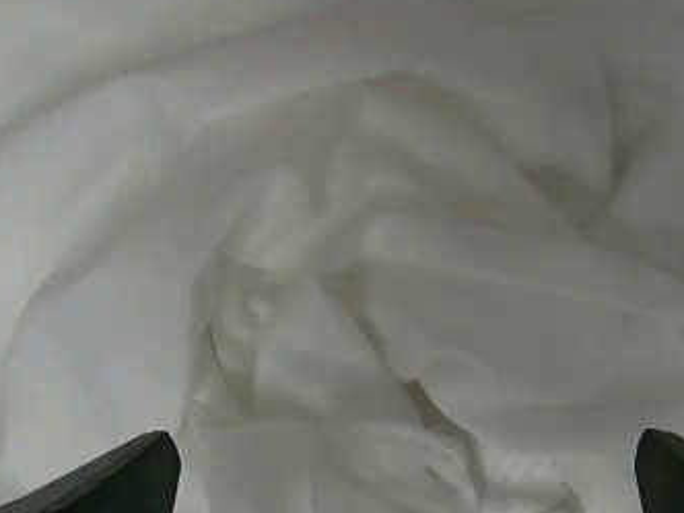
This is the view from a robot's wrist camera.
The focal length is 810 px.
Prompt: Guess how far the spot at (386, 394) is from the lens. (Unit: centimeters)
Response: 22.5 cm

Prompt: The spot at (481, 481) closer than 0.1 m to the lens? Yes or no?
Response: No

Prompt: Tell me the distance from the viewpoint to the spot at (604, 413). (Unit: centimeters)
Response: 19.8 cm

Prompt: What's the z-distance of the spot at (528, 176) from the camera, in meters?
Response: 0.213 m

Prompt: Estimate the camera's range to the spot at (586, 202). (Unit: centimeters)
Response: 21.0 cm

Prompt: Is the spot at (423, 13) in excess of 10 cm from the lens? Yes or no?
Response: Yes

